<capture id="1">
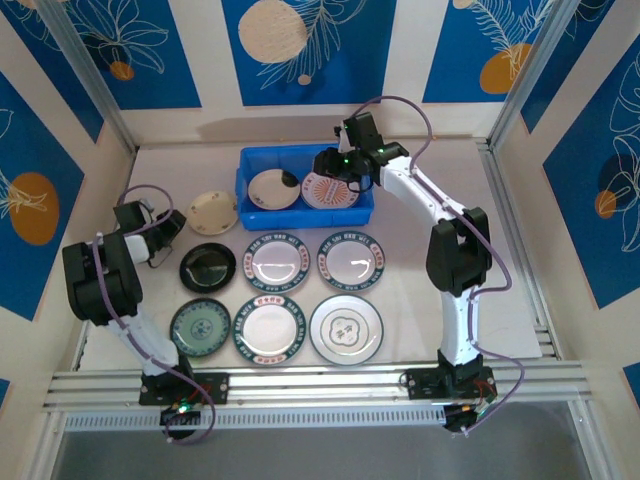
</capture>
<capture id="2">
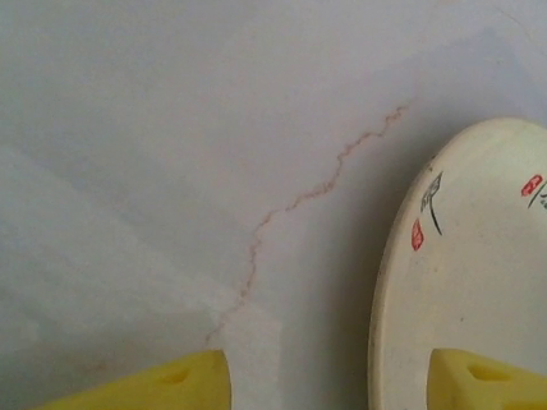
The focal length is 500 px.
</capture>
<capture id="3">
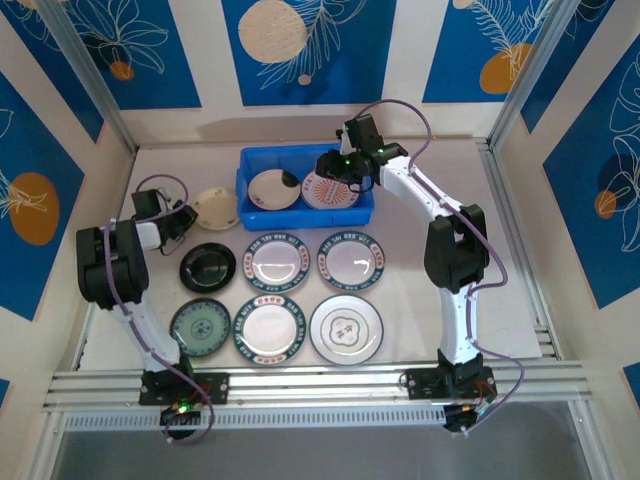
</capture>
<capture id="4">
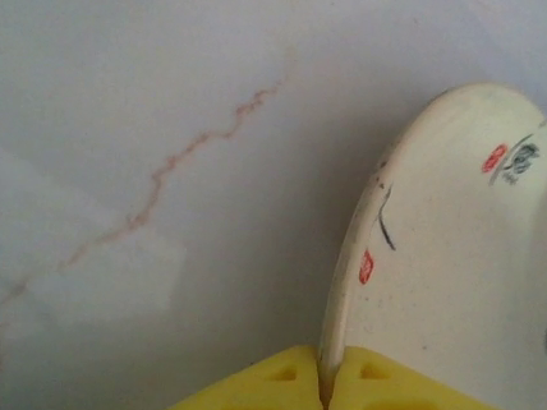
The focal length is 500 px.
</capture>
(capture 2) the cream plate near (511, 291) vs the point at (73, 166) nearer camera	The point at (73, 166)
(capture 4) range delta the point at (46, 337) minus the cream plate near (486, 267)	-6.7 centimeters
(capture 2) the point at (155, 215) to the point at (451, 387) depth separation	3.2 centimeters
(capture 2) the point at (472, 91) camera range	17.7 centimeters
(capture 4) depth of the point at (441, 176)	13.4 centimeters
